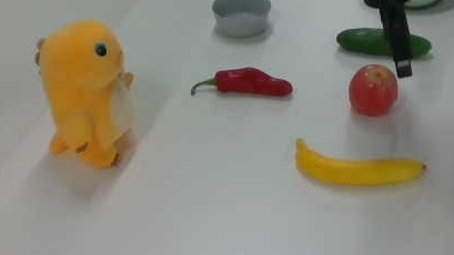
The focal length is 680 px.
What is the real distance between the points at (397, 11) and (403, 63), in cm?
8.2
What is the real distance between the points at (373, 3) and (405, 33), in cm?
6.5
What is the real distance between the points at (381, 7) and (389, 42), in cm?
5.7
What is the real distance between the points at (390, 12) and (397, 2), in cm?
1.8
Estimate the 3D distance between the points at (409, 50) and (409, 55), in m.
0.009
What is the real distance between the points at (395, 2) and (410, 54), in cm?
7.8
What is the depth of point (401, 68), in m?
1.012
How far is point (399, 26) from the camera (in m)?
0.964
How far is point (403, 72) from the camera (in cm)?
101.8
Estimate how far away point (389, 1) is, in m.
0.977
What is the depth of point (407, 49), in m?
0.975
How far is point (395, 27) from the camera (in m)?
0.965
